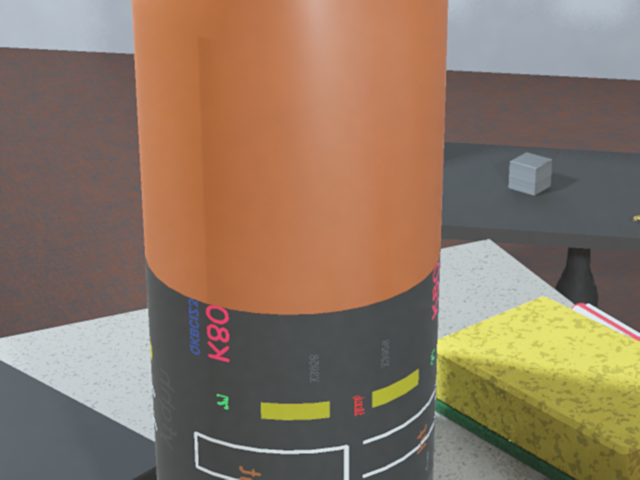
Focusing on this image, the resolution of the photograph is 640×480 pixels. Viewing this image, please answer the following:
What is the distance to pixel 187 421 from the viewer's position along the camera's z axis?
0.469 m

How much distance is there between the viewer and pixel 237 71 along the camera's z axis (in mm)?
413

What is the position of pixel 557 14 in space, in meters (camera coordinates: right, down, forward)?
(0.498, -0.473, 3.369)

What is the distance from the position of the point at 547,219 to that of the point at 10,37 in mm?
1957

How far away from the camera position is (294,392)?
451 mm

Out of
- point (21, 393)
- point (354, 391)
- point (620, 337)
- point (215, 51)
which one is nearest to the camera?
point (215, 51)

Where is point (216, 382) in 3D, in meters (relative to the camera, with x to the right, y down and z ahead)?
(-0.029, 0.040, 0.456)

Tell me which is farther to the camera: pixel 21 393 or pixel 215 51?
pixel 21 393

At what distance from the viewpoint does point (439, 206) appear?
463 millimetres

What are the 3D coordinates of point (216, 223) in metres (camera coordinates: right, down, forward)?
(-0.028, -0.004, 0.434)

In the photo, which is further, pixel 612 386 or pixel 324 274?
pixel 612 386

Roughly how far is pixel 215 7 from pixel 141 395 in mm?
323

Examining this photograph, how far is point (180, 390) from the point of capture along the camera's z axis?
46.7 centimetres

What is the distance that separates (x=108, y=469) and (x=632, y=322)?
1.897 m

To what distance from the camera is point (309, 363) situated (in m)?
0.447

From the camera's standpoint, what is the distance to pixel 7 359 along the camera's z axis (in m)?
0.734

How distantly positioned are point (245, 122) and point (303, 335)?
6.4cm

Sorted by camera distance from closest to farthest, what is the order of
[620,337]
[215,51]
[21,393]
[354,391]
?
[215,51], [354,391], [21,393], [620,337]

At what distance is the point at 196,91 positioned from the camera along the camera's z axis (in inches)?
16.56

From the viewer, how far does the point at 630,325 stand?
7.878 feet

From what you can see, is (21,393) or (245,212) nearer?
(245,212)

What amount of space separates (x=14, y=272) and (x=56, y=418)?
6.500 feet

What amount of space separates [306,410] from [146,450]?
166mm
